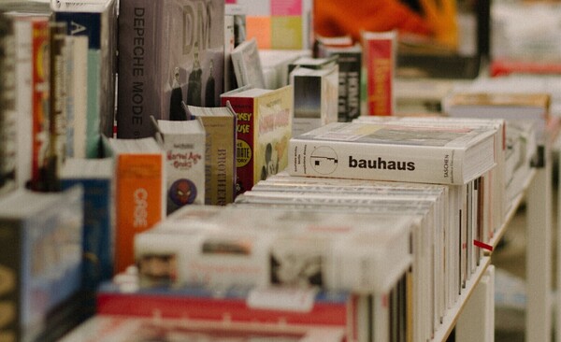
Would the white book spine at (374, 162) make it through a 7 cm-wide passage? Yes or no?
=> yes
What length does the book spine at (229, 306) have?
=> 25 cm
If you measured the book at (275, 248) with a tape, what would you get along its longest side?
=> 26 cm
what is distance of the white book spine at (374, 162) to the camera
=> 187 cm
How far would I have to move to get from the red book at (380, 71) to the book spine at (229, 306) in a straight line?
=> 117 cm
Which is closer: the white book at (393, 152), the book at (275, 248)?
=> the book
How long is the white book spine at (374, 162) please?
=> 22 cm
